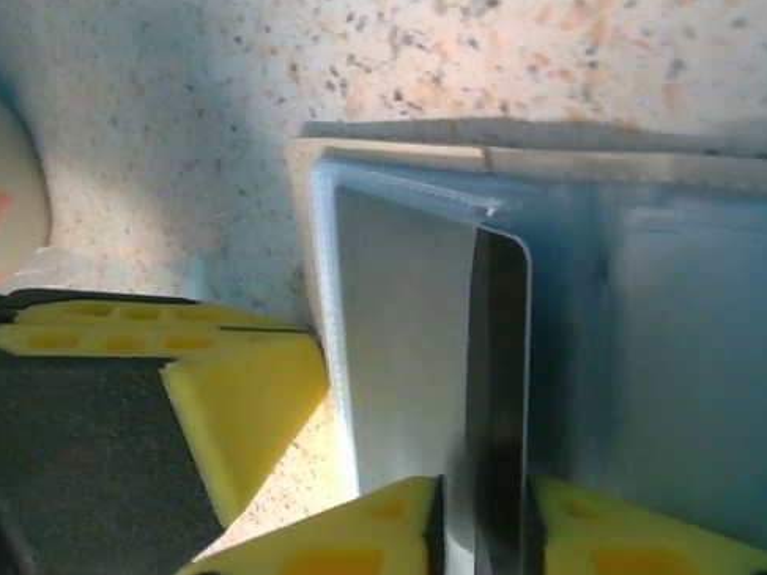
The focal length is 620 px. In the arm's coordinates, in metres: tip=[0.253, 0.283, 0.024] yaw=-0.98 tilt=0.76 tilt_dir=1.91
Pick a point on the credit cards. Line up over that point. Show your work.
Credit cards: at (496, 367)
Going straight down, the gripper lands at: (490, 503)
Gap right in the image ~ -0.001 m
Gap up in the image ~ 0.021 m
Image right, in the arm's axes = (cos(yaw), sin(yaw)) = (cos(-0.98), sin(-0.98)) = (0.557, -0.830)
Image up, in the arm's axes = (-sin(yaw), cos(yaw)) = (0.830, 0.557)
Move = gap right * image right + gap up * image up = -0.001 * (0.557, -0.830) + 0.021 * (0.830, 0.557) = (0.017, 0.013) m
Goal = tip + move = (0.253, 0.283) + (0.017, 0.013) = (0.270, 0.296) m
Length of the move = sqrt(0.017**2 + 0.013**2) = 0.021 m
Lined up already (within 0.02 m)? 0.021 >= 0.02, so no
